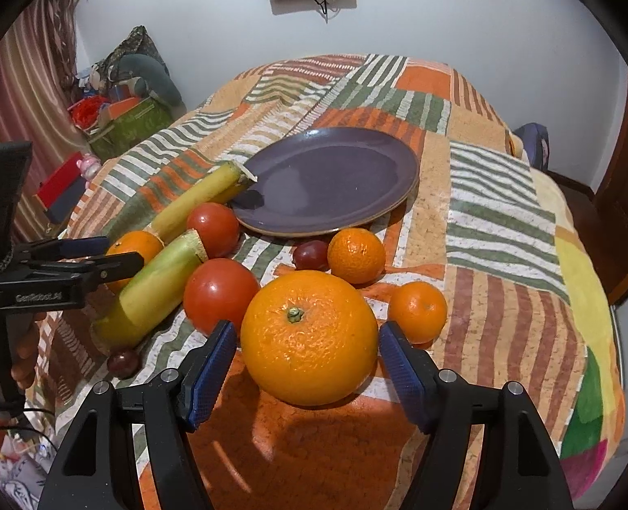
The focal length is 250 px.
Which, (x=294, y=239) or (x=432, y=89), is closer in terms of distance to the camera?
(x=294, y=239)

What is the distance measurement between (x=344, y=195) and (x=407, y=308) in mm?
131

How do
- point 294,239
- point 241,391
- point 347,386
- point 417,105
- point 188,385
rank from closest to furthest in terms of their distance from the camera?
point 188,385
point 347,386
point 241,391
point 294,239
point 417,105

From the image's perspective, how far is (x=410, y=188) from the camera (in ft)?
0.625

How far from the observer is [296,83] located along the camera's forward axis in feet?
1.399

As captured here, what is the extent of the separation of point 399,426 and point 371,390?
0.025 meters

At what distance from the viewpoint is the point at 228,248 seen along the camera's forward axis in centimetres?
18.9

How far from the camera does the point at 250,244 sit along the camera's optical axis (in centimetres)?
19.7

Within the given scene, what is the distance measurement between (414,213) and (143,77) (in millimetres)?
1661

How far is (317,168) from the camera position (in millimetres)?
259

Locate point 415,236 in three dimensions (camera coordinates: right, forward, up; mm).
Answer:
(79, 186, 15)

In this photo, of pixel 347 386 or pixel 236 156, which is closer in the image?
pixel 347 386

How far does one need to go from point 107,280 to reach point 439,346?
0.210m

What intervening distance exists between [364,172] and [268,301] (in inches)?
7.26

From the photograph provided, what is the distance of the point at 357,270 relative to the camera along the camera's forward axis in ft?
0.483

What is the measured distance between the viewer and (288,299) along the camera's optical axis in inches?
3.97

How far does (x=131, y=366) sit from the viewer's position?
0.122 m

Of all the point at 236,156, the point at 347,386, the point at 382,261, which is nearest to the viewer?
the point at 347,386

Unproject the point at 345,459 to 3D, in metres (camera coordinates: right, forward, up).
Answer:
(0.016, 0.088, -0.094)

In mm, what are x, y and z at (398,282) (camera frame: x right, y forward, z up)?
(53, 153, -17)

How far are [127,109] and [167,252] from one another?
1496 millimetres

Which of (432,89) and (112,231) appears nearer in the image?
(112,231)

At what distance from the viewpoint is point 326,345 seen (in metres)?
0.088
